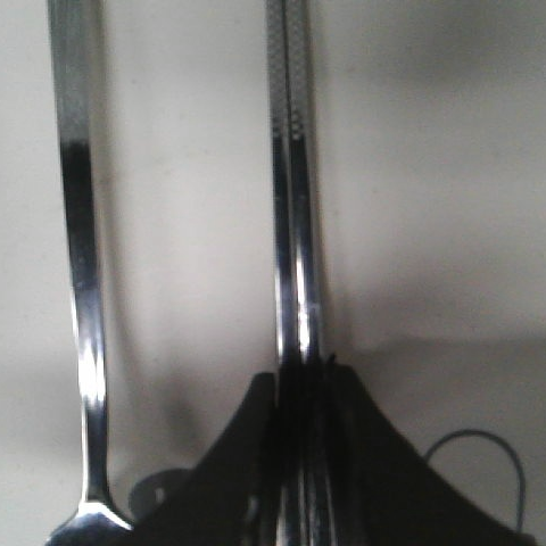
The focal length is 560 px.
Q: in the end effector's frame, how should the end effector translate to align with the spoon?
I'd say 1.8 inches to the left and 0.9 inches down.

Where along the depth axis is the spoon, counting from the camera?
That's 4.7 inches.

